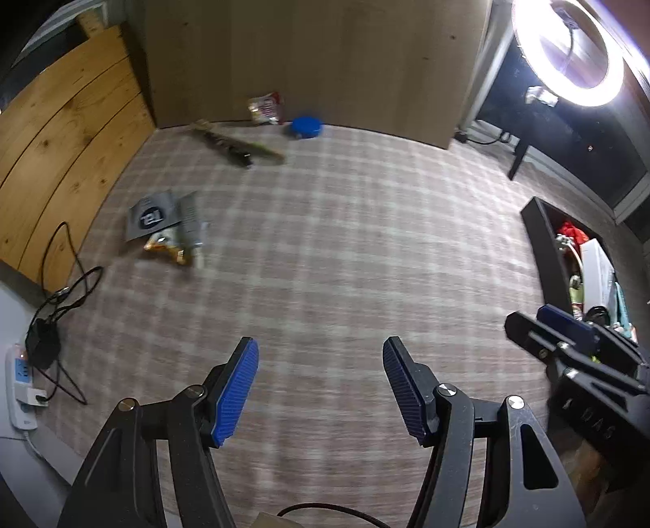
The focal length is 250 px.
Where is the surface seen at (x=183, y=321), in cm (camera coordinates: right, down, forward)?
(-14.3, 5.2, 22.6)

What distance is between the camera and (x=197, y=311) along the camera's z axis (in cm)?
23.1

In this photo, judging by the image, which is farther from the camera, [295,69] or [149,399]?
[295,69]

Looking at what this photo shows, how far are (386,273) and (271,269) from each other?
0.122 meters

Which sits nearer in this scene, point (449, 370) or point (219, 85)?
point (449, 370)

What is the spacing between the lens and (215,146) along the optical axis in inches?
13.12

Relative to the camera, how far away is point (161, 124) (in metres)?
0.344

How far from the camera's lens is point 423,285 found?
10.24 inches

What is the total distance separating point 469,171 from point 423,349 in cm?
32.2

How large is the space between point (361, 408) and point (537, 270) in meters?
0.339

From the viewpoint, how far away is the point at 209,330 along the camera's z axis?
0.225m

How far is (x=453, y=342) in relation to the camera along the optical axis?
9.29 inches

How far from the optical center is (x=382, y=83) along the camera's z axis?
307 millimetres

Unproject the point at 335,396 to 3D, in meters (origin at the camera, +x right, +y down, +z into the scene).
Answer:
(0.012, 0.115, 0.209)

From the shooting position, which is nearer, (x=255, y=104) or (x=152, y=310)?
(x=152, y=310)

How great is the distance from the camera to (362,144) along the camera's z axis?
1.156ft

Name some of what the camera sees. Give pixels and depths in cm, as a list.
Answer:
- round blue plastic lid (306, 127): 34.1 cm
- thin stick (232, 144): 33.3 cm
- red-and-white snack bag (266, 108): 33.3 cm
- checked beige-and-pink carpet (345, 252): 27.0 cm
- tall light-wood cabinet (309, 57): 26.6 cm
- yellow crinkled snack wrapper (167, 248): 24.8 cm

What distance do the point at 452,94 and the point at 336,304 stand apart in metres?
0.394
